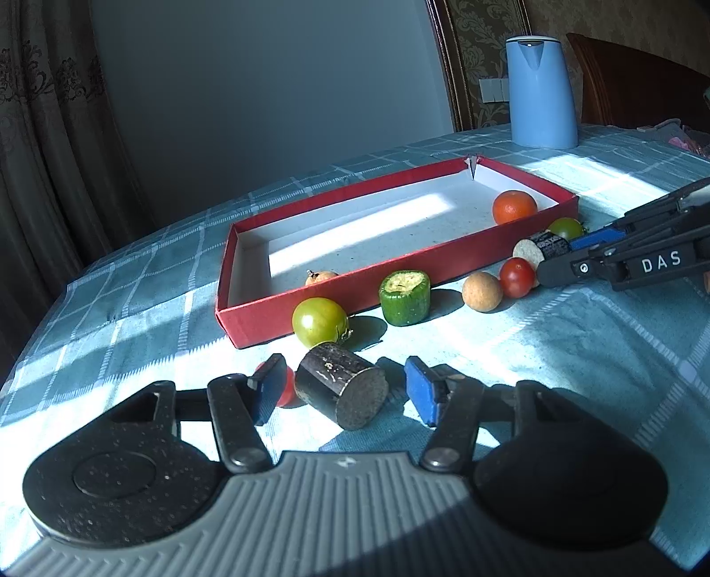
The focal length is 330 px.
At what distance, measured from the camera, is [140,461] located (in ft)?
0.167

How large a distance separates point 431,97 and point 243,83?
675 mm

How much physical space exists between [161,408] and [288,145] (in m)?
1.174

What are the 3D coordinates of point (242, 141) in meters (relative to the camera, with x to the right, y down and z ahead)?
(-0.377, -0.508, 1.088)

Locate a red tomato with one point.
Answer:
(287, 386)

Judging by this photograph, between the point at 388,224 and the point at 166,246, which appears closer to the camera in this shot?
the point at 388,224

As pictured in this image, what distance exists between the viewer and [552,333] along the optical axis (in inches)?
6.28

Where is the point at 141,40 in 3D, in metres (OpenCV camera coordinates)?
(-0.778, -0.913, 0.816)

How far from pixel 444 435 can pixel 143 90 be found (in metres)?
1.389

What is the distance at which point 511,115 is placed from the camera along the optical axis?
0.556 m

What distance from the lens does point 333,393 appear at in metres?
0.131

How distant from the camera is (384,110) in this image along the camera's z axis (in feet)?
3.513

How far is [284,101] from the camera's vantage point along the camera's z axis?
3.384 ft

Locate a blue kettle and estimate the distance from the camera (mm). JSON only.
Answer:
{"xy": [542, 89], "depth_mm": 462}

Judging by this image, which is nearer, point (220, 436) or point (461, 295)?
point (220, 436)

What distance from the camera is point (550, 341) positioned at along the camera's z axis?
0.155 metres

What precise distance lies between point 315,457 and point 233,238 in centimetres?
31.0

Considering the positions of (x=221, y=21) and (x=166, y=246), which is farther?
(x=221, y=21)

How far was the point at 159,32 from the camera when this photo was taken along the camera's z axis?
817 mm
